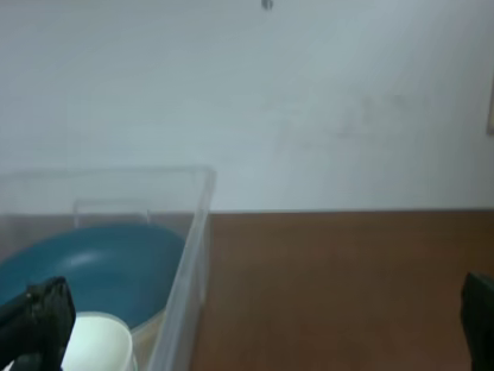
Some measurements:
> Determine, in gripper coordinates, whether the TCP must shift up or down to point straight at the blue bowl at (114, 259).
Down
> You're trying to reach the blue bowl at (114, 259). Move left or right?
Left
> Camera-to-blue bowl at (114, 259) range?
0.457 m
